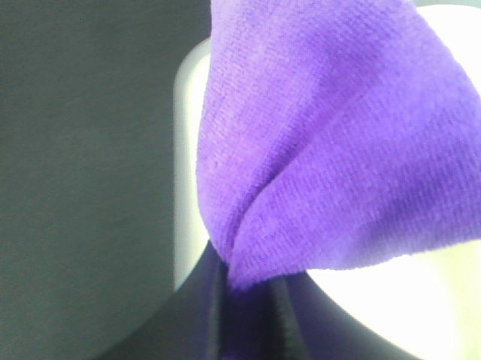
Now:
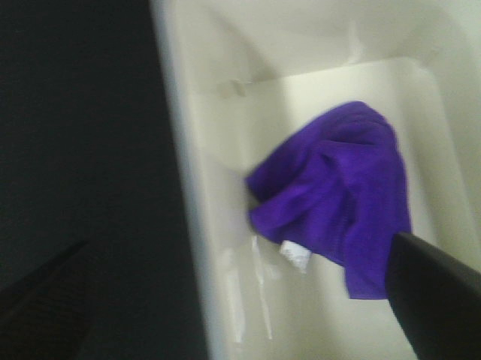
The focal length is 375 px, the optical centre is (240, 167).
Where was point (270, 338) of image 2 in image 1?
out of view
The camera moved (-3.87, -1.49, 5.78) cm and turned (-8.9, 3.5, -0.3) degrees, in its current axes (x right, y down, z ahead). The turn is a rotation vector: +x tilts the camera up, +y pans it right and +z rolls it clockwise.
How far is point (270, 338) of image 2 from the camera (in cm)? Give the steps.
Same point in image 1: out of view, so can't triangulate
Estimated depth ≈ 37.5 cm
